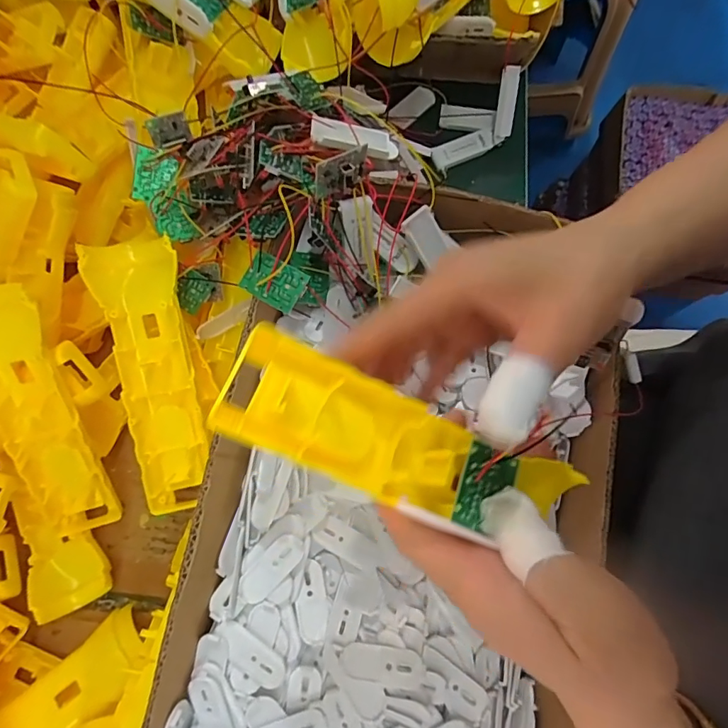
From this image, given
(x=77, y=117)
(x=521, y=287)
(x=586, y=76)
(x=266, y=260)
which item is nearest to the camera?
(x=521, y=287)

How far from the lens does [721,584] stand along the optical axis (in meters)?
0.21

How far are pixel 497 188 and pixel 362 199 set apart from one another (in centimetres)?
17.3

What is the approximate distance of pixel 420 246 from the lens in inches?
11.71

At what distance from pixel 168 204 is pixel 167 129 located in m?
0.05

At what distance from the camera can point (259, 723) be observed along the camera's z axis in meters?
0.27

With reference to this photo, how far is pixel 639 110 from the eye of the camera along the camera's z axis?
2.635ft

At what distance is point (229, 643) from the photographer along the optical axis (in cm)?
27.6

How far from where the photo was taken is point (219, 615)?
28.0cm

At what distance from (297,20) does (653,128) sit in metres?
0.74

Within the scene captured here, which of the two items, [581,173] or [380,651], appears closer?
[380,651]

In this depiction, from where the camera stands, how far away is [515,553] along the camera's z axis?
16.8cm

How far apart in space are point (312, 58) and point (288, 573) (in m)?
0.36

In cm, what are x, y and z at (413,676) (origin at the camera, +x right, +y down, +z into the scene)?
(2.9, 18.6, 27.2)

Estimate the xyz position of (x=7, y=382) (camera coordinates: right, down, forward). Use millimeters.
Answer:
(-215, 11, 276)

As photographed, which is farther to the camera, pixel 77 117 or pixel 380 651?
pixel 77 117

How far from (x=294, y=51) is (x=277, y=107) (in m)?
0.08

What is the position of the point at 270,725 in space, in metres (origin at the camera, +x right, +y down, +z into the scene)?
(-0.055, 0.213, 0.270)

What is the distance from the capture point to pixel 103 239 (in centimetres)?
35.1

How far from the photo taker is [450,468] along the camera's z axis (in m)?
0.20

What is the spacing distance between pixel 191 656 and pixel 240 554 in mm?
60

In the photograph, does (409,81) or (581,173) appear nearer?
(409,81)

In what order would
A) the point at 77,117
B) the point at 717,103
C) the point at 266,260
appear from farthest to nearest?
the point at 717,103
the point at 77,117
the point at 266,260
